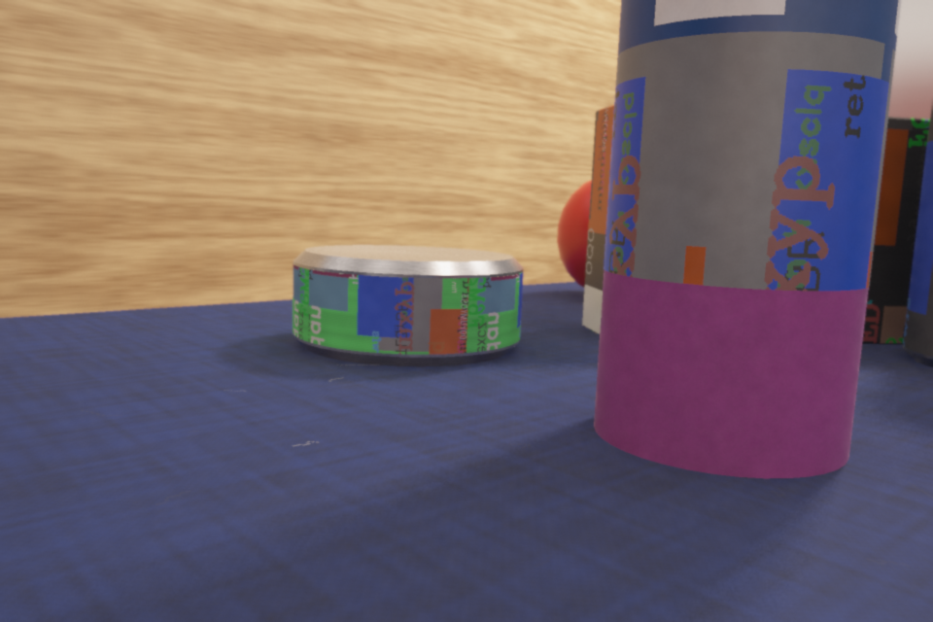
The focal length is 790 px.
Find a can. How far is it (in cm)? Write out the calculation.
Position in the image: (406, 304)
Opposite edges: (292, 302), (521, 309)
Span in the image = √((521 - 292)² + (309 - 302)²) = 229 px
Physical span ≈ 8.0 cm
Distance from the camera = focal length · physical span / span in the image = 790 · 8.0 / 229 = 27.6 cm
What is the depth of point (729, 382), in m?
0.16
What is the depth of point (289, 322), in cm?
33.9
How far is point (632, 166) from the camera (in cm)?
17.5
